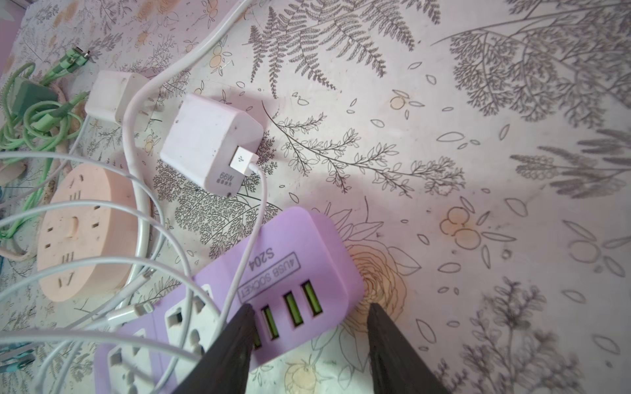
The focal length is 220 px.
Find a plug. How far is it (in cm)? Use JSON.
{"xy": [211, 150], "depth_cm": 13.0}
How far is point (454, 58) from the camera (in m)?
0.114
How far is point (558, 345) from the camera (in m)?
0.081
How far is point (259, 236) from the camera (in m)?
0.097
